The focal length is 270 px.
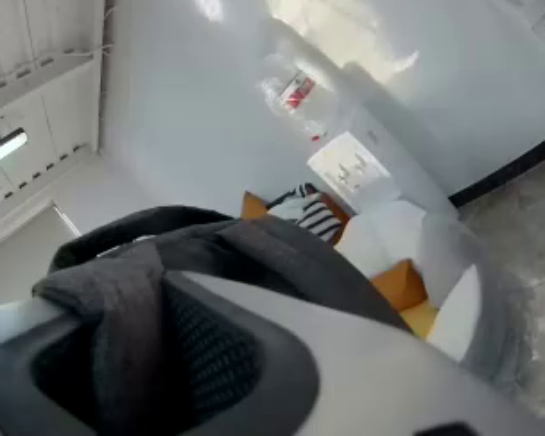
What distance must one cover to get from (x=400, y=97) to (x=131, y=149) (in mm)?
2887

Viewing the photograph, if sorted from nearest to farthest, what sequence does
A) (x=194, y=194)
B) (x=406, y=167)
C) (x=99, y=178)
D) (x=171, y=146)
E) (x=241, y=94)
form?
(x=406, y=167) < (x=241, y=94) < (x=171, y=146) < (x=194, y=194) < (x=99, y=178)

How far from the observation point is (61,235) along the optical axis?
9.758 feet

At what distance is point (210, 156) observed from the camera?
2.265 metres

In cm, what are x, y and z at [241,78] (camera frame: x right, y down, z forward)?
(-15.1, -85.9, 155.7)

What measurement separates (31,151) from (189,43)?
2375 mm

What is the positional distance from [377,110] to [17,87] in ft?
8.380

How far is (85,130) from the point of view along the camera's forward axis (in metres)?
2.884

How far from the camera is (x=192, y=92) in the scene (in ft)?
5.949

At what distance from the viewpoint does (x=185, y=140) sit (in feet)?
7.495

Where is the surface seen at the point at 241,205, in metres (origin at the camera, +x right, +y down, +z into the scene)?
(-0.281, -0.110, 2.551)

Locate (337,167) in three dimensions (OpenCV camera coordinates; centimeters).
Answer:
(32.2, -23.1, 137.3)

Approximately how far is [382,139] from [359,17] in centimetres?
56.9

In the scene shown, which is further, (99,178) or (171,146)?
(99,178)

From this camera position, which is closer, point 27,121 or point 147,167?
point 27,121

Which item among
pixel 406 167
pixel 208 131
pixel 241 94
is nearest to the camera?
pixel 406 167

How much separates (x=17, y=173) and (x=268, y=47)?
3171 millimetres

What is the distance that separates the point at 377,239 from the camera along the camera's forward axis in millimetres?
1281

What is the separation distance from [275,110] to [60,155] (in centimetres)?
322.4

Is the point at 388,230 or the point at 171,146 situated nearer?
the point at 388,230

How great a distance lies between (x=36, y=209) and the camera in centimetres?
275.4

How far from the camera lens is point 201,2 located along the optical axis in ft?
4.058

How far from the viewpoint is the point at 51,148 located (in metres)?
2.484
